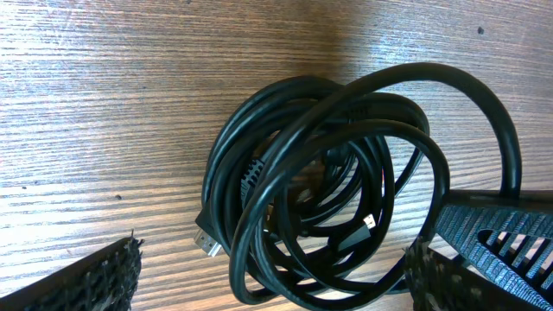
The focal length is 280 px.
### Relative to the gripper, how far over to the left or right is the small metal plug at (206,242)? [cm]
3.6 centimeters to the left

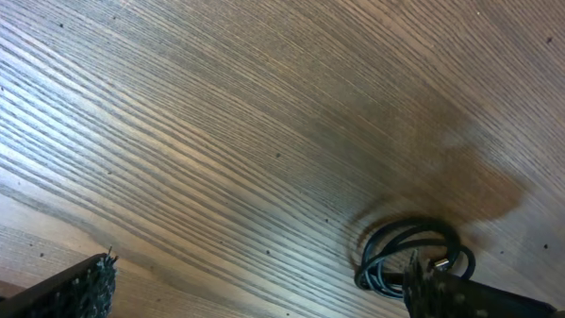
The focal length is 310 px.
### Relative to the gripper, how far over to the left or right is the coil at (413,251)? [cm]
14.4 centimeters to the right

